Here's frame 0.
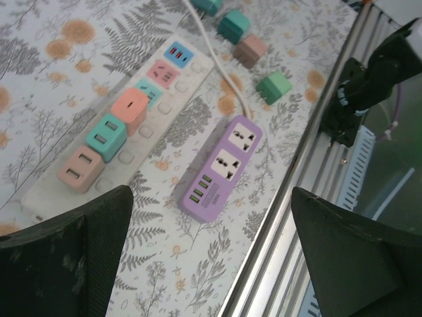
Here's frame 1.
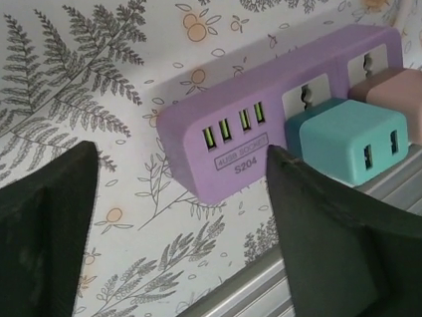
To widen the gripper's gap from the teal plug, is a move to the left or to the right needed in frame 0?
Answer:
right
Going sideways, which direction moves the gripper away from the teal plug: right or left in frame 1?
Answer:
left
